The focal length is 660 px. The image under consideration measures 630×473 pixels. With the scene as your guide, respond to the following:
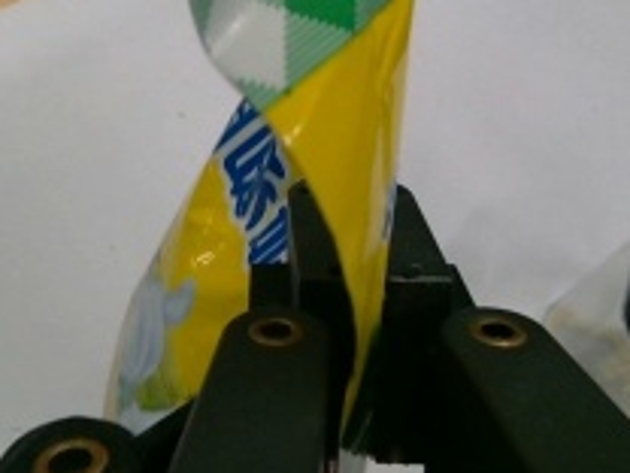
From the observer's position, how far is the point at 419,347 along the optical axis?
0.279 feet

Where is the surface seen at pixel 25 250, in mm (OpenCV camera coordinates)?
(-107, 5, 237)

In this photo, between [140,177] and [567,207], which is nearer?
[140,177]

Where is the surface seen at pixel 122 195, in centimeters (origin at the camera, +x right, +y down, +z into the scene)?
(-7.9, -1.7, 26.4)

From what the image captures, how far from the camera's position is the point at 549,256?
1.047ft

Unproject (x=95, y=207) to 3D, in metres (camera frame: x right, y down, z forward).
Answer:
(-0.087, -0.011, 0.256)

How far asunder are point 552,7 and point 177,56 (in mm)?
276

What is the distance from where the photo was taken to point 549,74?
1.333 ft

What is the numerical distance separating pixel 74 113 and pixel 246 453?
0.254 metres

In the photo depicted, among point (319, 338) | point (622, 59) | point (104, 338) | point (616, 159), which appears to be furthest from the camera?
point (622, 59)

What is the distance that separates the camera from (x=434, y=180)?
32.5 centimetres

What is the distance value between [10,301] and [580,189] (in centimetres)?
28.2

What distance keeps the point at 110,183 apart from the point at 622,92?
0.324 metres

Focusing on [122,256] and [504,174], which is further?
[504,174]

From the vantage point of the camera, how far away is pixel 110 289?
0.239 m

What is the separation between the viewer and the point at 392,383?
0.087m

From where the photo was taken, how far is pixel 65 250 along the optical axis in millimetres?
242

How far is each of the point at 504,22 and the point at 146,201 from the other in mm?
277

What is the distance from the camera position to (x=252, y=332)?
7.6 cm

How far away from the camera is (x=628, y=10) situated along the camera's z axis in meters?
0.481

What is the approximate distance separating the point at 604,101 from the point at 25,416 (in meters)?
0.364

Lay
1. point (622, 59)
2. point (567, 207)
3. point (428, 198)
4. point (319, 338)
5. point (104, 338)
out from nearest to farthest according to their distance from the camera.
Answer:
point (319, 338)
point (104, 338)
point (428, 198)
point (567, 207)
point (622, 59)

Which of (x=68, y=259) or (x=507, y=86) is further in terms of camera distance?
(x=507, y=86)
